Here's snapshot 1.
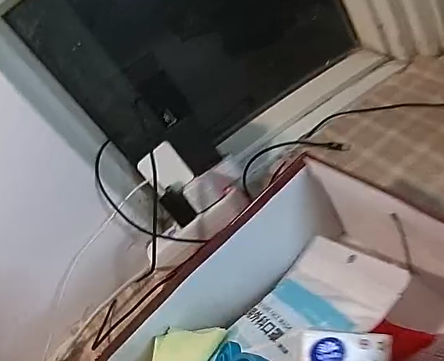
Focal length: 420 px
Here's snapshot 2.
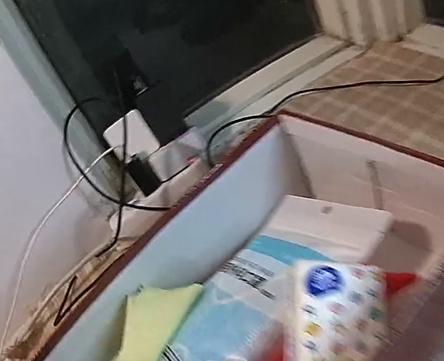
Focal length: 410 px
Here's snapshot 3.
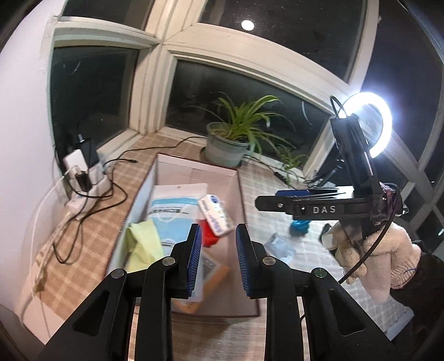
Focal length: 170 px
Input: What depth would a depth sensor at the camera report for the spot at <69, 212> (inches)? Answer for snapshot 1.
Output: It's about 17.2 in away.
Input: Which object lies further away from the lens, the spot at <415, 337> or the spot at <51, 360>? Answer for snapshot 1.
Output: the spot at <51, 360>
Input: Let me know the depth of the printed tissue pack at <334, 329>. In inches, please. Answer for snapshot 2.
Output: That's 7.7 in.
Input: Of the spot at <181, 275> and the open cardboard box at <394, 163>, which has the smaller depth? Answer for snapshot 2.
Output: The open cardboard box at <394, 163>, by the look of it.
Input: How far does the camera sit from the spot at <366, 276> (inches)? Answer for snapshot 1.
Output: The spot at <366, 276> sits about 10.6 in away.
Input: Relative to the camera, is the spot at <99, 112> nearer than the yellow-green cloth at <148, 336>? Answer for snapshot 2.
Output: no
